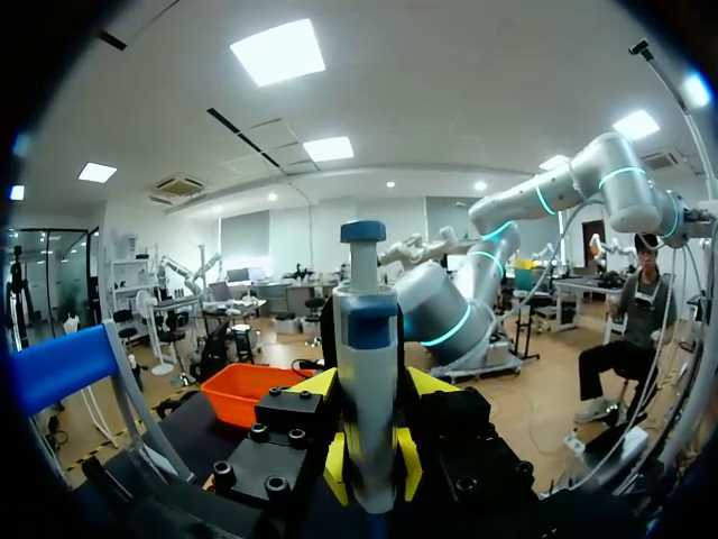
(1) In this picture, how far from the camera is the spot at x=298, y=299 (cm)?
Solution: Roughly 399.0 cm from the viewpoint.
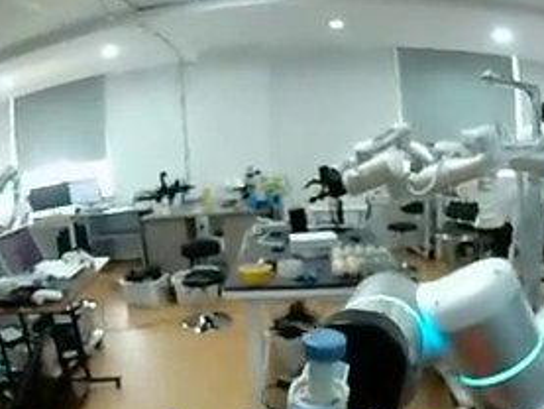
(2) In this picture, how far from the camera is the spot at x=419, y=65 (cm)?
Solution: Roughly 473.9 cm from the viewpoint.
